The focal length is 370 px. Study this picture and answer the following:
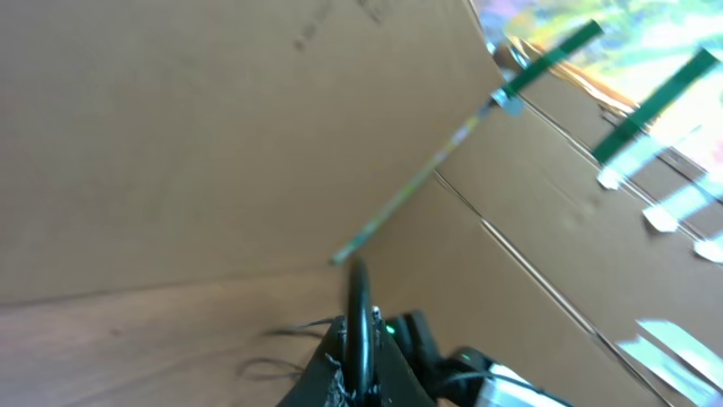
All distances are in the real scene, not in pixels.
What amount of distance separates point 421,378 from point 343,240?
2.166 ft

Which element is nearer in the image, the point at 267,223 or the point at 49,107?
the point at 49,107

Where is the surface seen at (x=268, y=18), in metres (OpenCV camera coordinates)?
(-0.119, -0.233, 0.460)

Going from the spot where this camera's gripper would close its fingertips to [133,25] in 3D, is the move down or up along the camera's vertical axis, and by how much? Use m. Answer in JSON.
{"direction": "up", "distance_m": 0.216}

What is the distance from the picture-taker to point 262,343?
0.764m

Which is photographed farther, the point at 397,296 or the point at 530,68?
the point at 397,296

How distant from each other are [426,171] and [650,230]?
0.576 metres

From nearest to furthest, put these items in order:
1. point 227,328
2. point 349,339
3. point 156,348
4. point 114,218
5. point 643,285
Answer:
point 349,339 → point 114,218 → point 156,348 → point 227,328 → point 643,285

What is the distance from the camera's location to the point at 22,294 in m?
0.511

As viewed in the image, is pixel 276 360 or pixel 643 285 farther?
pixel 643 285

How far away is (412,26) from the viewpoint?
64.8cm

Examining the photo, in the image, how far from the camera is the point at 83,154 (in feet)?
1.409

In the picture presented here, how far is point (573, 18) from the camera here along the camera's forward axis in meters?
0.957

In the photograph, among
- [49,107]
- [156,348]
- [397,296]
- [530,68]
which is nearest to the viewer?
[49,107]

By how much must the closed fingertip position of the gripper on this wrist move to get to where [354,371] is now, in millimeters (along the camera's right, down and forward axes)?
(-1, -3, -27)

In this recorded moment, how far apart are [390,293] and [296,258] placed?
0.336m

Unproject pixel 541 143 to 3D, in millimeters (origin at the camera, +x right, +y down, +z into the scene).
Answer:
(479, -164, 980)

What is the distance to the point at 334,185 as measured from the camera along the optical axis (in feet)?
2.838

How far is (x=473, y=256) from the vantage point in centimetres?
104.2

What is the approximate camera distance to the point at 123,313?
1.999ft

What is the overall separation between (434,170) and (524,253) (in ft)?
1.147

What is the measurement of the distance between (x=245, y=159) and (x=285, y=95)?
5.06 inches

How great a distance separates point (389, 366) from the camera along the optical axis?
0.067 m

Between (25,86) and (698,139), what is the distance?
1.176 m

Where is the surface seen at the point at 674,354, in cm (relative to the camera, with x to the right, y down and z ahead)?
(69.8, 33.6, 81.4)

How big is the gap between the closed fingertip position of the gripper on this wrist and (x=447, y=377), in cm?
44.3

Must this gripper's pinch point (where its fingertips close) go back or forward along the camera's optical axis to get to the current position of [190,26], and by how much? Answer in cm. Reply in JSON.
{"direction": "forward", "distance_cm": 31.1}
